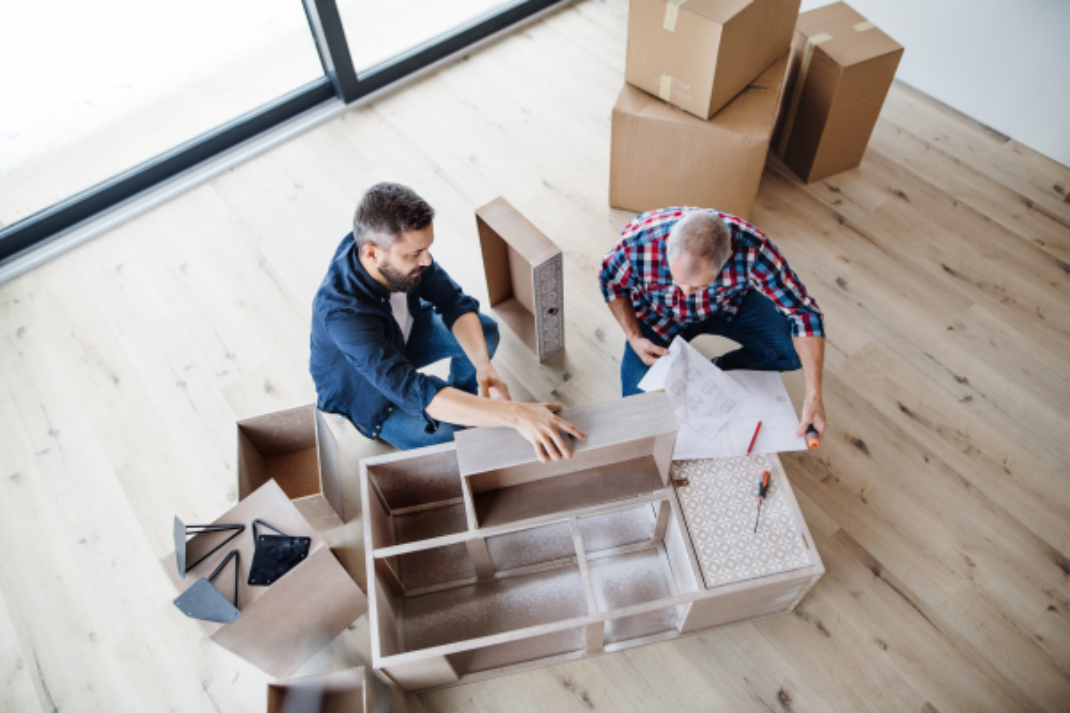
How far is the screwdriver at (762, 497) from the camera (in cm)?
160.2
